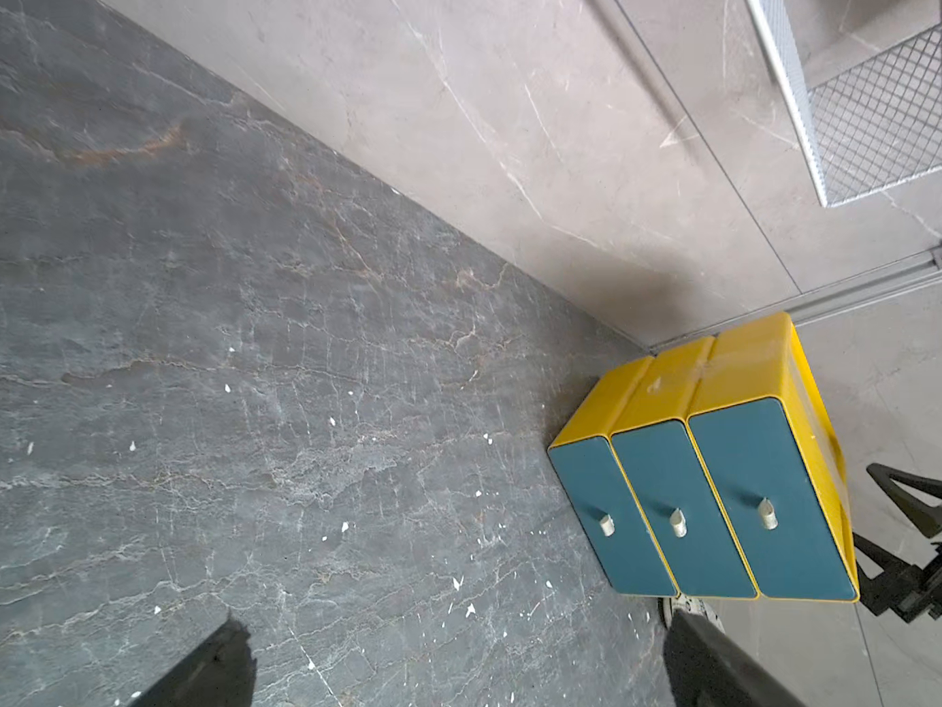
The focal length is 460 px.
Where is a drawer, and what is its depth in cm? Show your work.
Pixel: (657, 455)
Opposite edges: (644, 427), (718, 596)
Size in pixels = √((718 − 644)² + (596 − 427)²) = 184 px
Real size ≈ 18.1 cm
Distance = focal length × real size ÷ size in pixels = 460 × 18.1 ÷ 184 = 45.2 cm
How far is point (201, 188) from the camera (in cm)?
30.2
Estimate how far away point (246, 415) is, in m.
0.285
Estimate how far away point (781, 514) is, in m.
0.385
